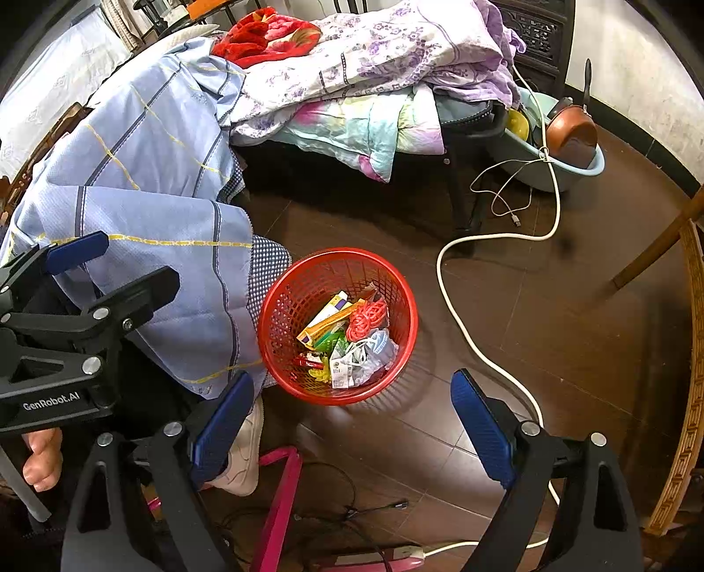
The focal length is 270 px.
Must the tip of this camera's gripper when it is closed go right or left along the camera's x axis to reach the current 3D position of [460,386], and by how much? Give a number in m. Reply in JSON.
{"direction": "right", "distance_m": 0.044}

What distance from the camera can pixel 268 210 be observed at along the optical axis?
685mm

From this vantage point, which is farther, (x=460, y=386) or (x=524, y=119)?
(x=524, y=119)

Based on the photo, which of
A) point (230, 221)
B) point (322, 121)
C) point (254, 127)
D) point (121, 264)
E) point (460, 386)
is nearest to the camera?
point (460, 386)

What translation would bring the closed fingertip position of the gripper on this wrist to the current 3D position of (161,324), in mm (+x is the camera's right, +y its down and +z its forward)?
(-184, -13, 80)

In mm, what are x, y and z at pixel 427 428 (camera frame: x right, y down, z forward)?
(131, 228, 432)

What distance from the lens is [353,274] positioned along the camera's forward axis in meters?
0.416

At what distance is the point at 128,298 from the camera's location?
8.3 centimetres

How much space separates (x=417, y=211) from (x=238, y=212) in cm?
41.8

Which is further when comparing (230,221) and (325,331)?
(325,331)

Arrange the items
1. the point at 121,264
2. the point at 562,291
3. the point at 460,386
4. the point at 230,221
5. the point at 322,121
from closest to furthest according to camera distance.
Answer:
1. the point at 460,386
2. the point at 121,264
3. the point at 230,221
4. the point at 322,121
5. the point at 562,291

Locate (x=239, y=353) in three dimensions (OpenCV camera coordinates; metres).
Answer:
(-0.136, 0.063, 0.300)

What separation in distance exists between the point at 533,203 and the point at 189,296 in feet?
2.414

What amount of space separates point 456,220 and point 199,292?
18.11 inches

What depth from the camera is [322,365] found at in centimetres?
40.0

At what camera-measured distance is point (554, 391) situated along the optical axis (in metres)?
0.395

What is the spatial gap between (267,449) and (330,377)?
0.764ft

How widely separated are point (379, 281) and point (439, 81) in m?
0.301

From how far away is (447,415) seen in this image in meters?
0.433

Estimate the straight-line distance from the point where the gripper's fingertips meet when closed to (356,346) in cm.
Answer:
25.4

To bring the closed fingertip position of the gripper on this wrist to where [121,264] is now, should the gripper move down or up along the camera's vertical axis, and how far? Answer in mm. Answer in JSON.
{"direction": "up", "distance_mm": 66}

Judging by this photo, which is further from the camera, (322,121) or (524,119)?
(524,119)

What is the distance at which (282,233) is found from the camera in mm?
644

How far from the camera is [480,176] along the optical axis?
1.874 feet

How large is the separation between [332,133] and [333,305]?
280 millimetres

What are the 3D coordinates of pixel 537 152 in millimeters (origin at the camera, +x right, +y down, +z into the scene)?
(387, -310, 409)

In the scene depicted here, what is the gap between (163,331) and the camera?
213mm
